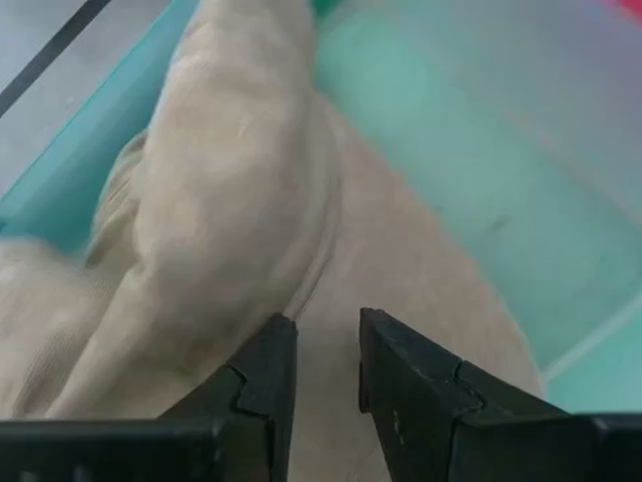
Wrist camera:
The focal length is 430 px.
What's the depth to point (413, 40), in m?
0.189 m or so.
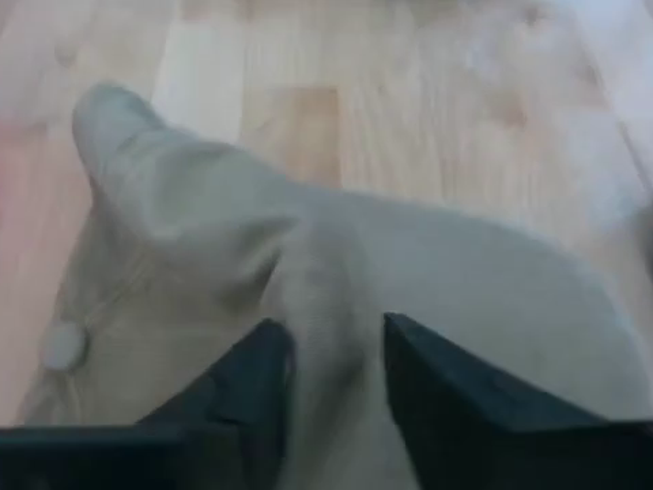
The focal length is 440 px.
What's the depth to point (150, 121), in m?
0.184 m or so.
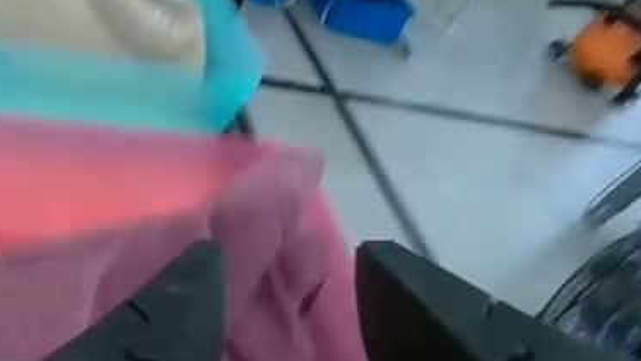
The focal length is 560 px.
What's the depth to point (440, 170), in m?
2.089 m or so.
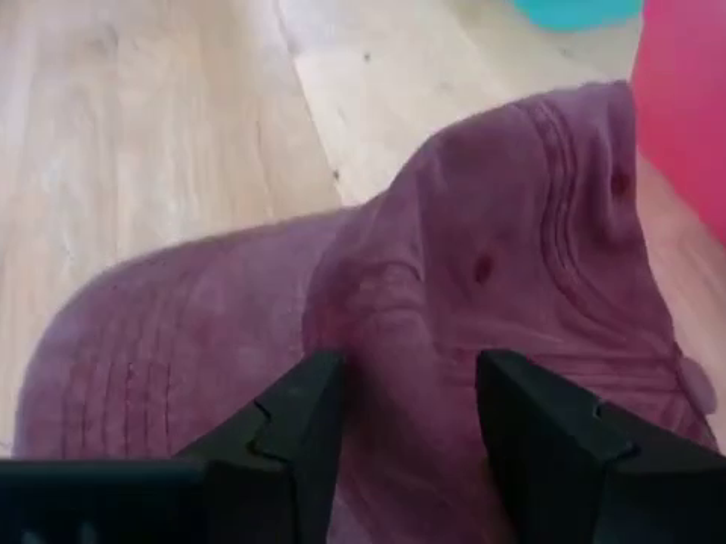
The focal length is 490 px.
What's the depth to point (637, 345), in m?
0.132 m or so.
